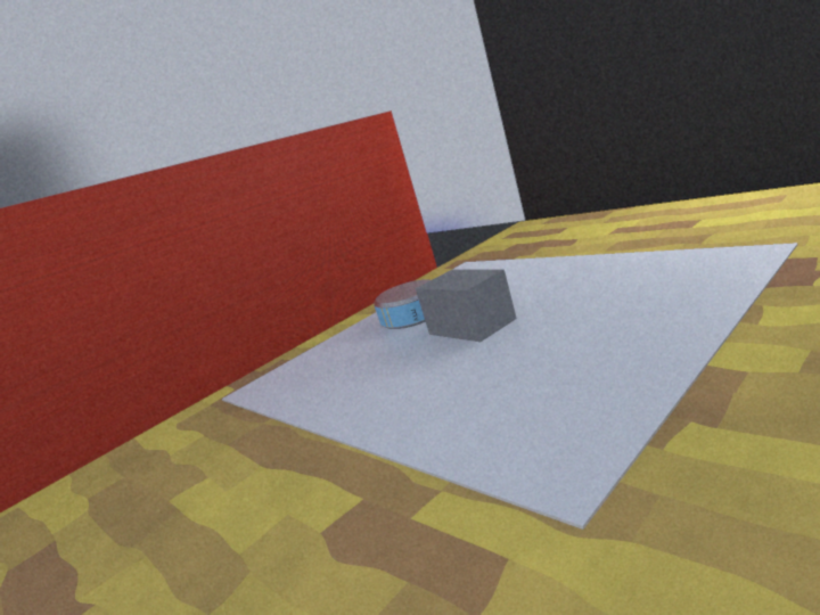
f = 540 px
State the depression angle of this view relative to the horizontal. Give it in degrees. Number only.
16
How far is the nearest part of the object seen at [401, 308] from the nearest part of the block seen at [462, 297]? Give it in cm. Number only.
3
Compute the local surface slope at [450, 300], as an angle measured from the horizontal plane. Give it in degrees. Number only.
90
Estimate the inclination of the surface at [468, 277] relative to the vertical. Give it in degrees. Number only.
90
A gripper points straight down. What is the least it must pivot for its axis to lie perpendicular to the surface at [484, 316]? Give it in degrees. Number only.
90
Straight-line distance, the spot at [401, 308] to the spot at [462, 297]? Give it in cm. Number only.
12
